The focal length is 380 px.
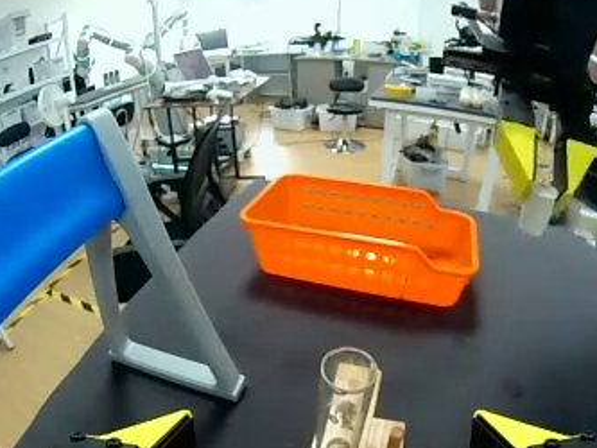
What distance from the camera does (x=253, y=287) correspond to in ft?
1.604

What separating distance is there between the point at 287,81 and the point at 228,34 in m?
1.322

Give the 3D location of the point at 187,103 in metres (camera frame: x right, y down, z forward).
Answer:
(-0.555, -0.613, 1.782)

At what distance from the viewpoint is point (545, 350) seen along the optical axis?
1.195 feet

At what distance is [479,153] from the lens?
11.232 feet

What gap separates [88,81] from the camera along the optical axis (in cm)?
424.5

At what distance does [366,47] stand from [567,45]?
14.015 feet

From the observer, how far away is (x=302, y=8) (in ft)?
15.757

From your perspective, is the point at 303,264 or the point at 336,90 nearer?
the point at 303,264

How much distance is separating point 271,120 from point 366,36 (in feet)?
6.206

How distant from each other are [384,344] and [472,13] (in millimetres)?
340

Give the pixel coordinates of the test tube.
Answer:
(345,407)

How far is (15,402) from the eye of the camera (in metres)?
1.120

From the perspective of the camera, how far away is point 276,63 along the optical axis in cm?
513.3

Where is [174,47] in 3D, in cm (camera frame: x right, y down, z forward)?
(-127.9, -184.2, 347.8)

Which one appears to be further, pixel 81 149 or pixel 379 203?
pixel 379 203

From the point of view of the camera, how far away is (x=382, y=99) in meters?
1.615

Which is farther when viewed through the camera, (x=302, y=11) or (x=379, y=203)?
(x=302, y=11)
